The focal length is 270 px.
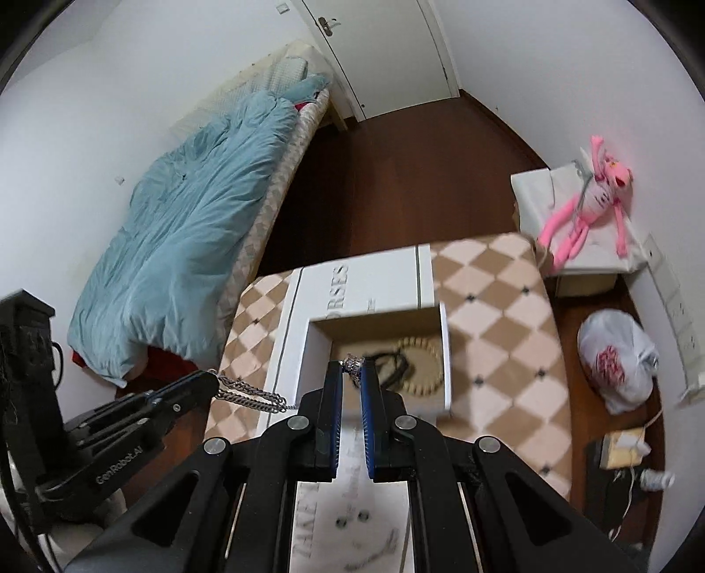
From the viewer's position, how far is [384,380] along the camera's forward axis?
1.133ft

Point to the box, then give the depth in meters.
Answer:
[445, 352], 0.263 meters

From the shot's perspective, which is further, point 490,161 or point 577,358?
point 490,161

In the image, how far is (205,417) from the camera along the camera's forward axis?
0.979 metres

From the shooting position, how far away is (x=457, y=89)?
161.4cm

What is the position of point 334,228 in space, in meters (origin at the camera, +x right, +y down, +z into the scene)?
(-0.077, -0.342, 1.287)

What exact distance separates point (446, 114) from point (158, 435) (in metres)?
2.203

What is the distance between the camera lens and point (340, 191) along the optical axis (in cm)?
145.2

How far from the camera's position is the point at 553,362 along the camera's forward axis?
260mm

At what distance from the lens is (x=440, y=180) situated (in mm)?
1191

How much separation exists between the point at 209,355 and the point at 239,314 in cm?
11.2

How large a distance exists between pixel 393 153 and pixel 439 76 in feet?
3.278

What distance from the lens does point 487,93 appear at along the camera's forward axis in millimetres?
1172

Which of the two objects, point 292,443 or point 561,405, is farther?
point 561,405

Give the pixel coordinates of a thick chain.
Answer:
(248,394)

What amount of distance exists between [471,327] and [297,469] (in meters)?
0.322

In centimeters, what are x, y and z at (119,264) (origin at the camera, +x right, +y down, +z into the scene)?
(-124.4, -18.8, 106.1)

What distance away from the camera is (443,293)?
37.9 cm

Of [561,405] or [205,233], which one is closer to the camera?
[561,405]
